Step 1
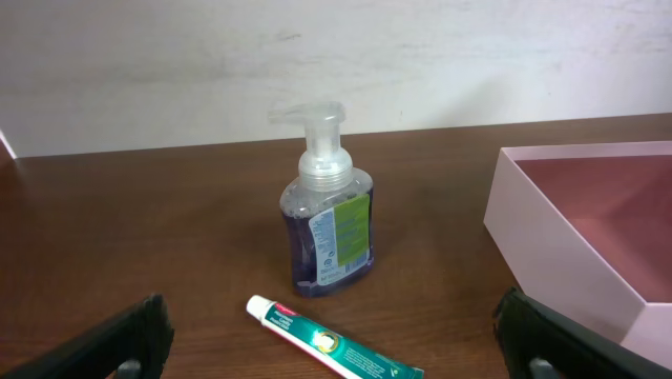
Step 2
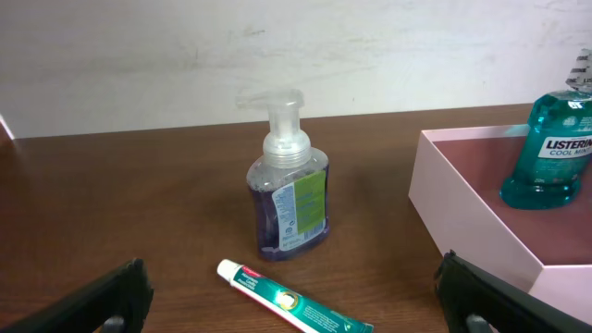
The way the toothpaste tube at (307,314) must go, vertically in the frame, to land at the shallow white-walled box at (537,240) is up.
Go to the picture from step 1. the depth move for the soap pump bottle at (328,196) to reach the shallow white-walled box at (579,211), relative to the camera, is farther
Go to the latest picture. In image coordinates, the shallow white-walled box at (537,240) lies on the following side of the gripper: right.
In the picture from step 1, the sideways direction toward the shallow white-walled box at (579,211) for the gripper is right.
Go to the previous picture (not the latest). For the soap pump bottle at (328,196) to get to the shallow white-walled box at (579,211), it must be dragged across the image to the right.
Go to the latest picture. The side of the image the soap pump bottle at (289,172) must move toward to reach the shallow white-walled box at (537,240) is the right.
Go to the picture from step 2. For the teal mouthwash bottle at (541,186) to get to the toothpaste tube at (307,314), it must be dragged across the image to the left.
